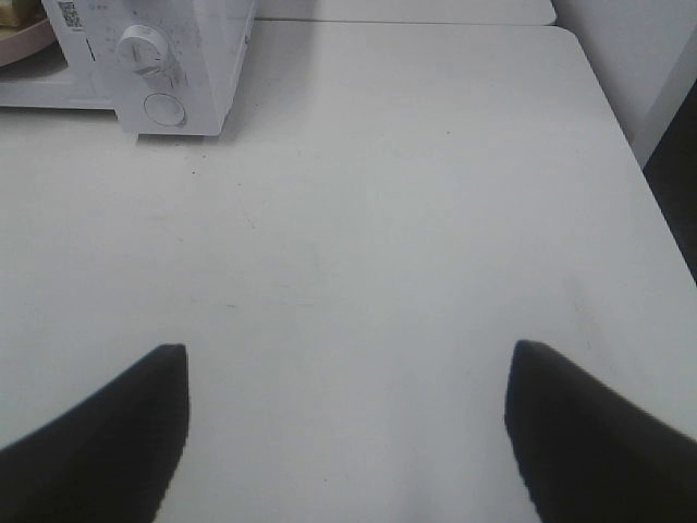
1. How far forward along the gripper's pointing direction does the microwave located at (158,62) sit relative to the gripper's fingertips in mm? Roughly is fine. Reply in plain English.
To be level with the microwave, the gripper must still advance 367mm.
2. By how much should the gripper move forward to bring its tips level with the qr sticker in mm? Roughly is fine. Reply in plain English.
To be level with the qr sticker, the gripper must still advance 370mm.
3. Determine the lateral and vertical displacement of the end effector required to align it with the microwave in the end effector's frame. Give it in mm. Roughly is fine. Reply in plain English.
Pointing the fingers straight at the microwave calls for a shift of 146mm left and 48mm up.
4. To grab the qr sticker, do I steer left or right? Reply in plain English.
The side of the gripper that the qr sticker is on is the left.
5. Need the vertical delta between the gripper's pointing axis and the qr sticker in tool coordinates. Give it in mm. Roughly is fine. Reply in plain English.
In the end effector frame, the vertical misalignment between the approach axis and the qr sticker is 82mm up.
